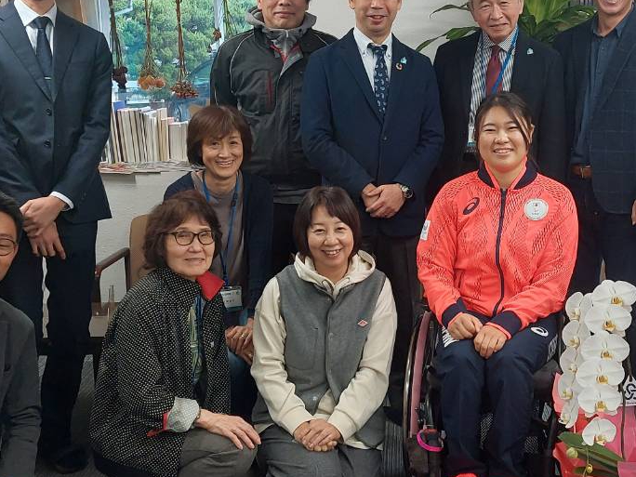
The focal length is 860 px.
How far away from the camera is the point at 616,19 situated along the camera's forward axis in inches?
119

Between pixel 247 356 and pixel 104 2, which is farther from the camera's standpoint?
pixel 104 2

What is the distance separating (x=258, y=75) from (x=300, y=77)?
6.4 inches

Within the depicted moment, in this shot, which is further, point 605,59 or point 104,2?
point 104,2

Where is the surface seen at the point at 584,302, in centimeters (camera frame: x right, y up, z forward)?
(65, -16, 206)

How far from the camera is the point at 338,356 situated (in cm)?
274

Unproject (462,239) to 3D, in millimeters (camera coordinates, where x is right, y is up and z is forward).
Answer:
(477, -3, 2778)

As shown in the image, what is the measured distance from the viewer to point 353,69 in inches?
124

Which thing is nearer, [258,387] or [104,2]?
[258,387]

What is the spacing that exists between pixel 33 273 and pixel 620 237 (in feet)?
6.87

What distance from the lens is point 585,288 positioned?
3.26m

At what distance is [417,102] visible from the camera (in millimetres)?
3135

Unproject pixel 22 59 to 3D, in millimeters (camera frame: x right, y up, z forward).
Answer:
(-1009, 620, 3020)

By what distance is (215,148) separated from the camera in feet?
9.77

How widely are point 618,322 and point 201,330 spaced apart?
1307 mm

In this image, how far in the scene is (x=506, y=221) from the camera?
2.72m

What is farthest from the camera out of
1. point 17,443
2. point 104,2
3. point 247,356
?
point 104,2

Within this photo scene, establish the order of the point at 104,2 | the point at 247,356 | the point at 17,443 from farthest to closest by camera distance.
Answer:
1. the point at 104,2
2. the point at 247,356
3. the point at 17,443

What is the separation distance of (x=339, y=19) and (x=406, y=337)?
2063 millimetres

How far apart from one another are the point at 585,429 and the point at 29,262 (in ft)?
6.41

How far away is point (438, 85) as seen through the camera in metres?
3.27

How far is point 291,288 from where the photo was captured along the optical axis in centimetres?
280

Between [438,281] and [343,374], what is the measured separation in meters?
0.43
